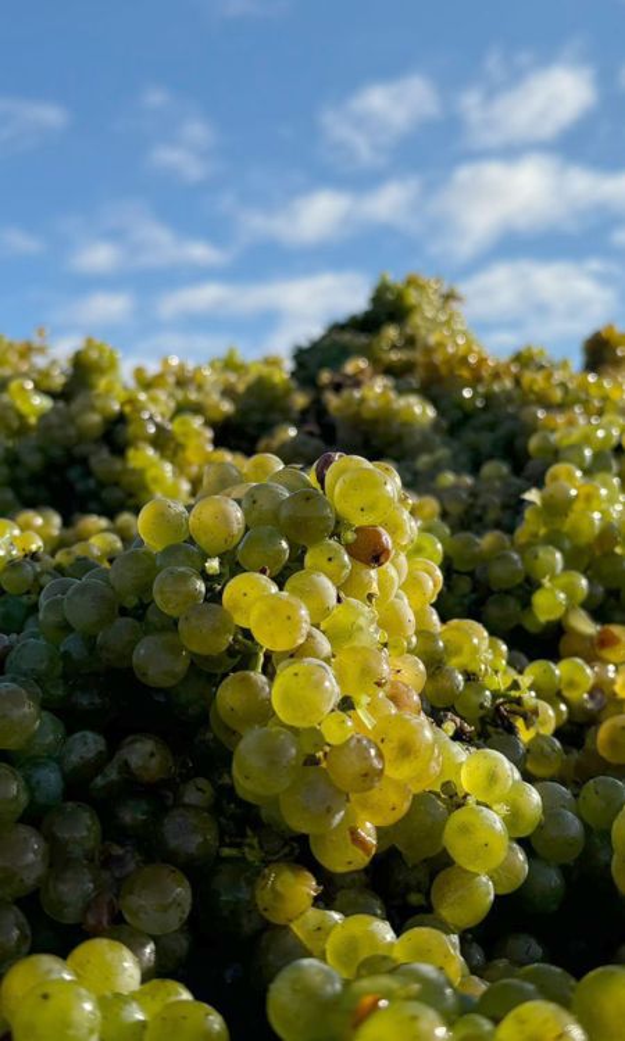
### What's the as-the-crow-flies distance from the green grape at (106, 966) to the dark green grape at (156, 898)? Roughly is fine. Don't use digits.
twenty-six millimetres

### How far into the scene is the green grape at (106, 966), counting from the camera? Roughly is fine. Don't use digits.
two hundred seventy-six millimetres

### Any idea how far the surface at (254, 812) is from the surface at (115, 646)? Roughly is fine. Don't use digits.
forty-nine millimetres

### Camera distance of the dark green grape at (156, 898)? Roughly is fine. Don't use digits.
three hundred millimetres

### Can you estimate how far the surface at (395, 802) is from the surface at (418, 826)? Roughly is fine. Don't use digits.
eleven millimetres

### What depth does the camera see the surface at (395, 802) at? Roughly is fine. Don't use digits.
three hundred fifteen millimetres

### Say the depth of the surface at (254, 812). Roughly is fine. Don't use digits.
three hundred twenty-four millimetres

### What's the range from the camera to the surface at (115, 646)? Roughly is fine. Don't use digits.
three hundred thirty-nine millimetres

